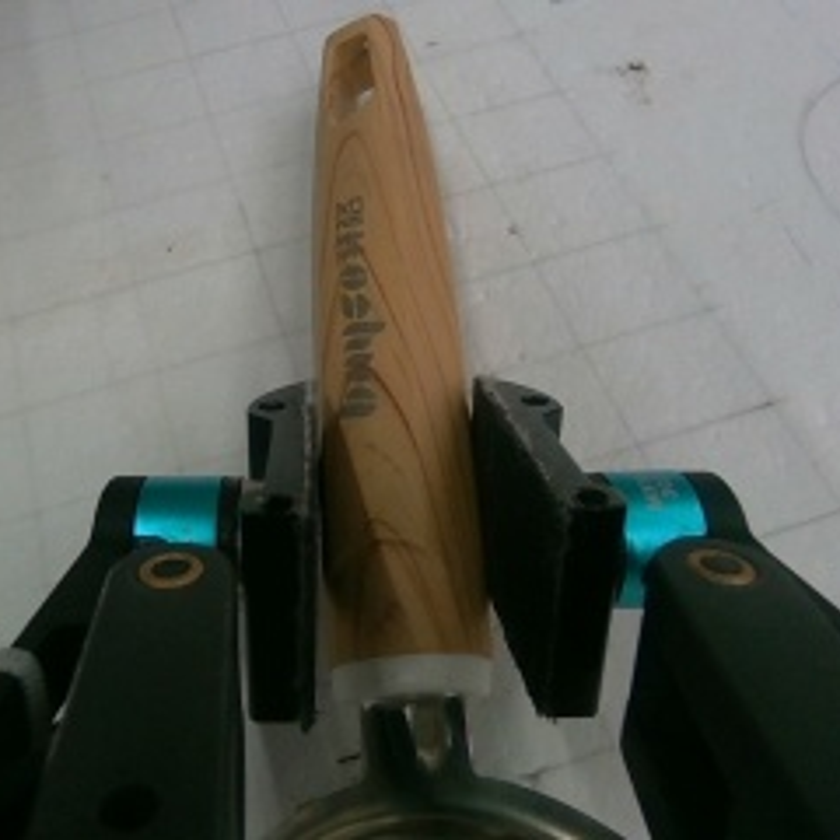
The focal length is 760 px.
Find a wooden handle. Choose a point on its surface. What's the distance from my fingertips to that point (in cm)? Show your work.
Where the fingertips would meet: at (380, 462), depth ≈ 11.2 cm
Wooden handle: at (404, 558), depth ≈ 8.2 cm
Forward = object depth - fingertip depth = 8.2 - 11.2 = -3.0 cm
Right of the fingertips ≈ 0.0 cm
Down from the fingertips ≈ 0.8 cm
Distance = √(forward² + right² + down²) = √((-3.0)² + 0.0² + 0.8²) = 3.1 cm
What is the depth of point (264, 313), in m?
0.138
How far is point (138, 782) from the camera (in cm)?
4.6
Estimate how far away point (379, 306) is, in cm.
9.3
